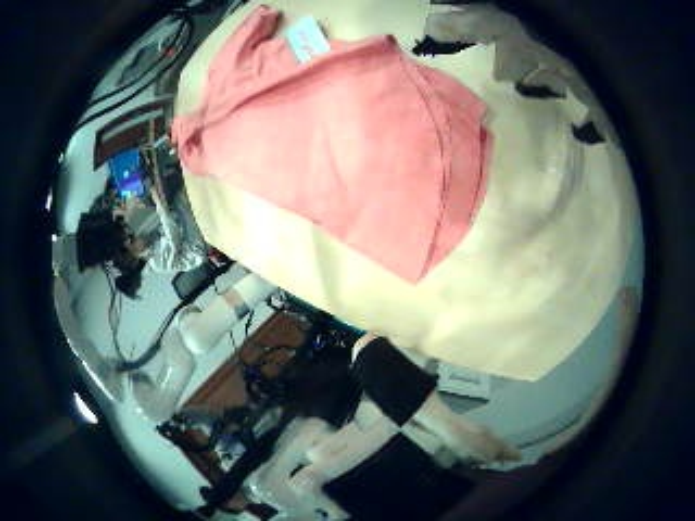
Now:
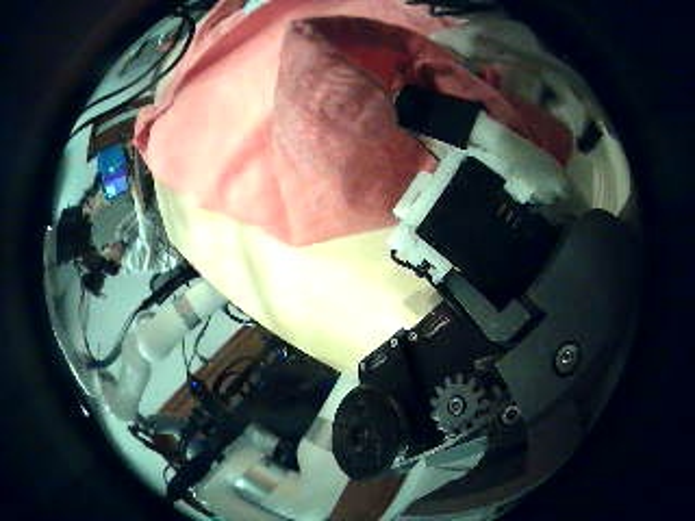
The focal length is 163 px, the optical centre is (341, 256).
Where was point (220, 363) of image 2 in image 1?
[251, 352]
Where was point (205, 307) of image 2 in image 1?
[254, 296]
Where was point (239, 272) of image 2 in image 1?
[309, 260]
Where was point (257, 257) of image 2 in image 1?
[336, 246]
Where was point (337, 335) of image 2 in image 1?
[398, 304]
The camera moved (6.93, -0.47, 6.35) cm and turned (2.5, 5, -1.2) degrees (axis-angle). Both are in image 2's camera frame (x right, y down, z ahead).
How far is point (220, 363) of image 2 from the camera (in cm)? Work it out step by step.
Same point in image 1: (251, 352)
Lens distortion: too large to triangulate
Estimated depth ≈ 110.8 cm
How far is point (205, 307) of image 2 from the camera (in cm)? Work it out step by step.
Same point in image 1: (254, 296)
Lens distortion: too large to triangulate
Estimated depth ≈ 34.2 cm
